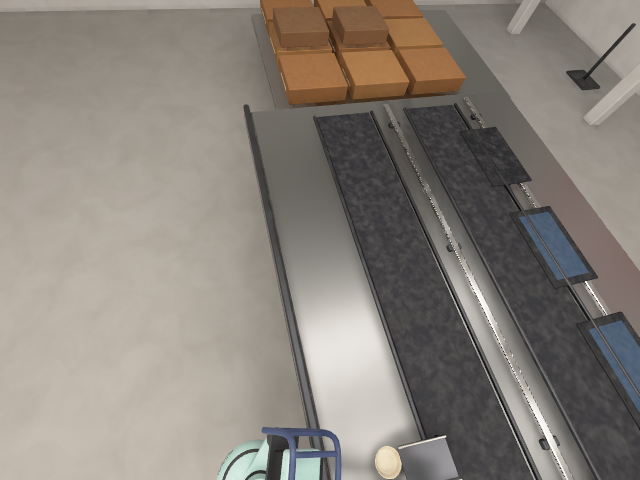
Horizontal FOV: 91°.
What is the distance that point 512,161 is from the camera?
8.716ft

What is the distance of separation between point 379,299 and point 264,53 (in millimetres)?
3181

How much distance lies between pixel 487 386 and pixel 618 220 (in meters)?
3.35

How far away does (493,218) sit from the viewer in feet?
7.76

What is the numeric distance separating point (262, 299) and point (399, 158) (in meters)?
1.69

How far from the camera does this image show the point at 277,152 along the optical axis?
2.50 m

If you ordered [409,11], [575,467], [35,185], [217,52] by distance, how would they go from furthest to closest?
[217,52], [409,11], [35,185], [575,467]

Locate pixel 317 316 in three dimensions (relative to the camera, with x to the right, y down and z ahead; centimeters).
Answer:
(-1.5, 46.8, 192.5)

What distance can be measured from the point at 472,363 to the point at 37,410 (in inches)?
117.52

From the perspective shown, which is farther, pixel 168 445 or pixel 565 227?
pixel 565 227

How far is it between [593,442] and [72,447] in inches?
128.06

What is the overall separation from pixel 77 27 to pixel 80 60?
73.3 centimetres

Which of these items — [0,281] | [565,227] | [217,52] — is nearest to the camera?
[565,227]

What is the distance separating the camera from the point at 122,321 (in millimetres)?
2589

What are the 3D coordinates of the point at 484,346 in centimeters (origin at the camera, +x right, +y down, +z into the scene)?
(102.0, 66.0, 194.9)

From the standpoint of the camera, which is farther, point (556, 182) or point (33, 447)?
point (556, 182)

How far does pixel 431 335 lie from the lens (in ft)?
6.22

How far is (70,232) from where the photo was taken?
2.90 meters

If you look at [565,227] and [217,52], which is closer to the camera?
[565,227]

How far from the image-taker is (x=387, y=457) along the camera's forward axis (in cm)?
161.7

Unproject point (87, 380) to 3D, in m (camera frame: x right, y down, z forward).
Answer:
(-1.751, 1.058, 2.369)

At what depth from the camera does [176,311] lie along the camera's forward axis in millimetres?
2672

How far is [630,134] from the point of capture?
4478 mm
